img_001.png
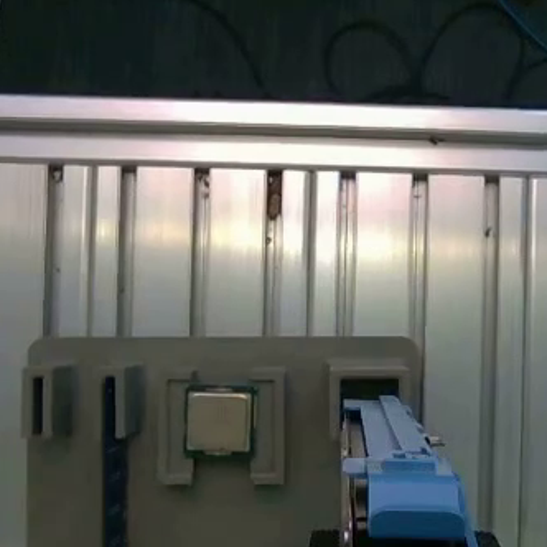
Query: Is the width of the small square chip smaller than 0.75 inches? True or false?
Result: False.
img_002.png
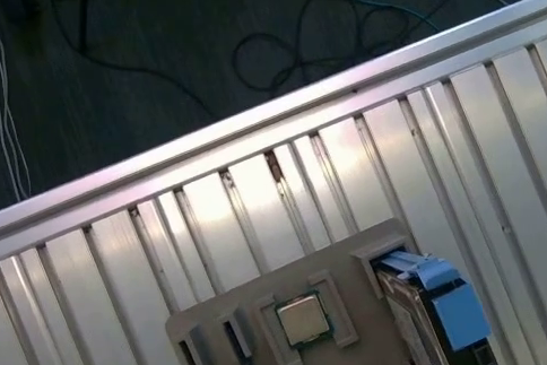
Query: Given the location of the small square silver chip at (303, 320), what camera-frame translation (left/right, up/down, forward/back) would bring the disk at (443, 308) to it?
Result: Left 2.8 inches, down 1.4 inches, forward 5.3 inches.
